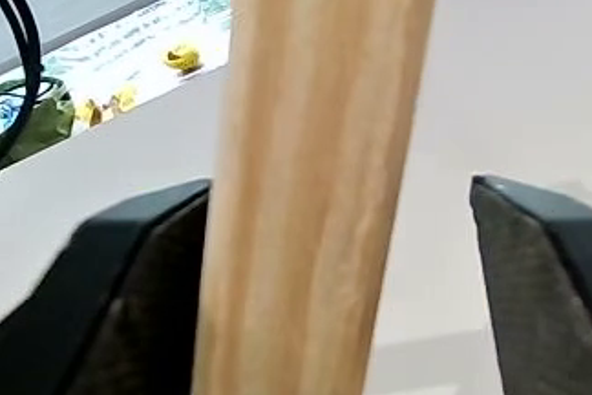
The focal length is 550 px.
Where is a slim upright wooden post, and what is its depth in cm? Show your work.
Position in the image: (331, 52)
Edge pixels: (226, 113), (410, 131)
Apparent span = sqrt((410 - 226)^2 + (131 - 113)^2) = 185 px
Actual span ≈ 2.2 cm
Distance from the camera = focal length * actual span / apparent span = 550 * 2.2 / 185 = 6.5 cm
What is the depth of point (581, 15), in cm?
46.3
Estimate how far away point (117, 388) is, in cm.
6.4
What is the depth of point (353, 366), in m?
0.07
